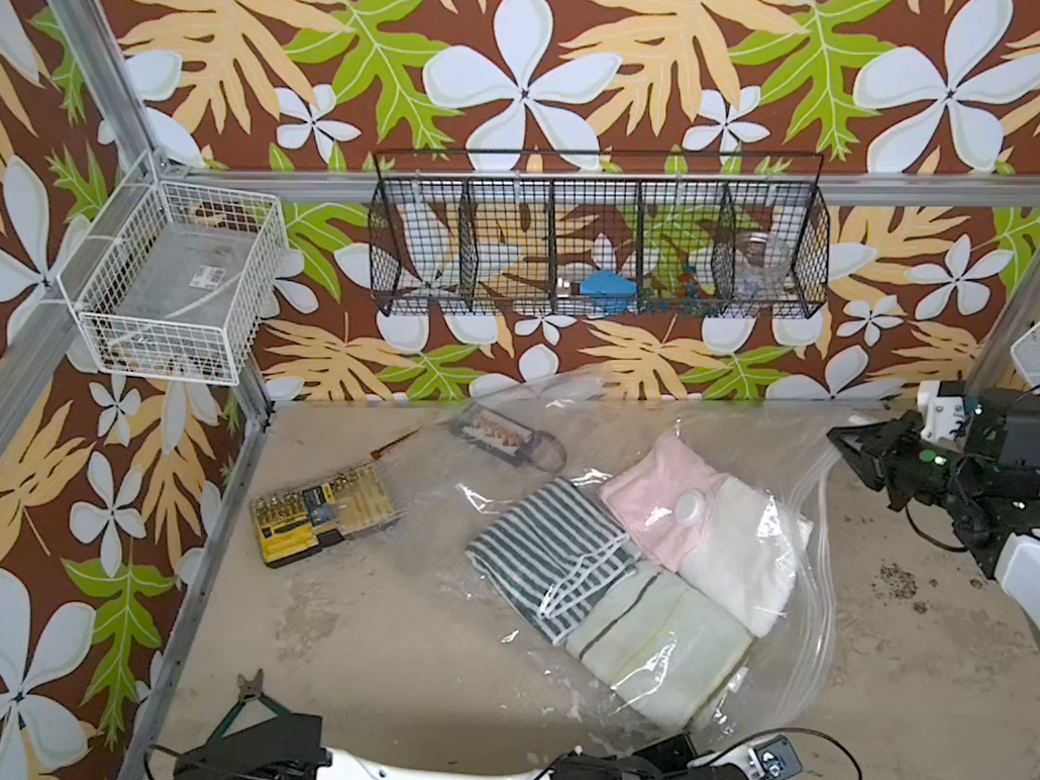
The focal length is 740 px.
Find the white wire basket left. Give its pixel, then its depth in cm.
(165, 272), 89.0 cm
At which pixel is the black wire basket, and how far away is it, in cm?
(468, 234), 98.5 cm
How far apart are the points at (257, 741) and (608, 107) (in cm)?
78.1
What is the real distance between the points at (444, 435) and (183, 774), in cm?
76.7
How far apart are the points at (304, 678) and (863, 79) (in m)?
0.990
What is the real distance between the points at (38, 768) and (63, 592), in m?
0.180
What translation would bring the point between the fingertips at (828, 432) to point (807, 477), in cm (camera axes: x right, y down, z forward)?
-3.2, 5.1, -2.4
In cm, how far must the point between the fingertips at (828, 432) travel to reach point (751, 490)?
12.3
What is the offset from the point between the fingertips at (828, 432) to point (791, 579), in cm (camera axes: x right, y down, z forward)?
-3.8, 16.9, 1.7
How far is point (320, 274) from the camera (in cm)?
107.6
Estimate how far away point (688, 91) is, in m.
0.876
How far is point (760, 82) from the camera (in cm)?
86.4
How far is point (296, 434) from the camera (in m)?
1.212
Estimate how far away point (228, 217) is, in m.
0.952
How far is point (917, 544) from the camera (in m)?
0.727
